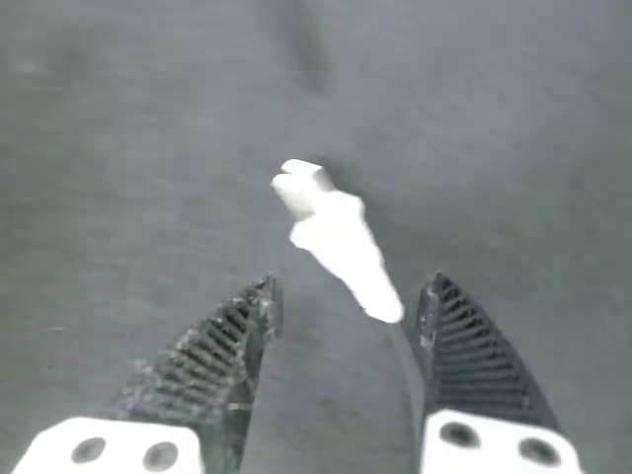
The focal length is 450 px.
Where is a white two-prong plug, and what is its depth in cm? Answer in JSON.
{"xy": [330, 229], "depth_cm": 14.4}
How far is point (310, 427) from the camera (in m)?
0.17
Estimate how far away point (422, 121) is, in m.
0.14
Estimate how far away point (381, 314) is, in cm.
15.7
